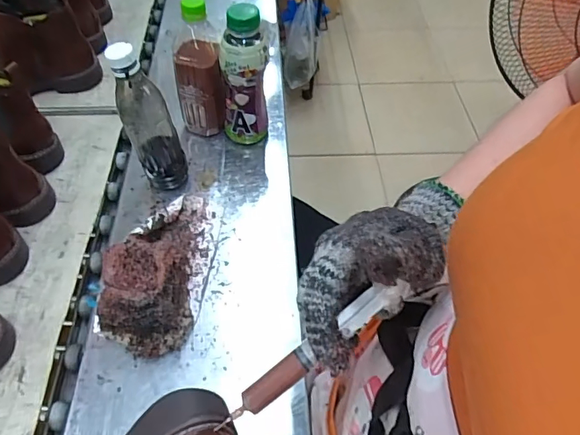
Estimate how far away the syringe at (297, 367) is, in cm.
31.4
